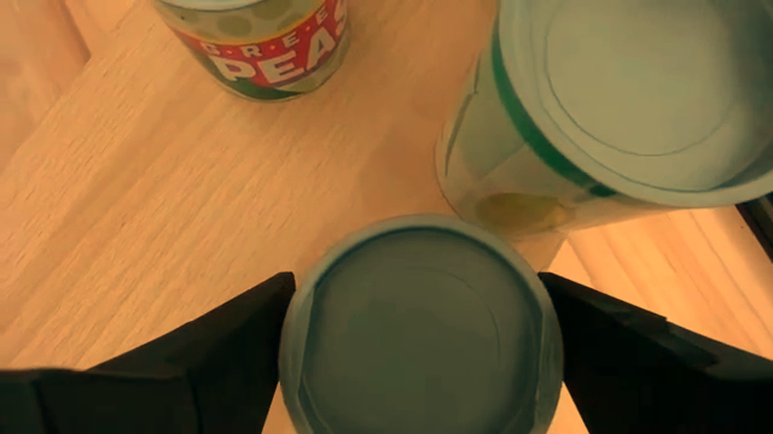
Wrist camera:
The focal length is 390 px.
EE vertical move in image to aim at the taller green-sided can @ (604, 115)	up
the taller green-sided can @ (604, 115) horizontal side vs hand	right
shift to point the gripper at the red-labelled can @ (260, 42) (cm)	left by 4.7, up by 6.4
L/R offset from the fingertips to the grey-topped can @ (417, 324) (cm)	left by 0.2
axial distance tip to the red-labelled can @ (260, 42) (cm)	3.1
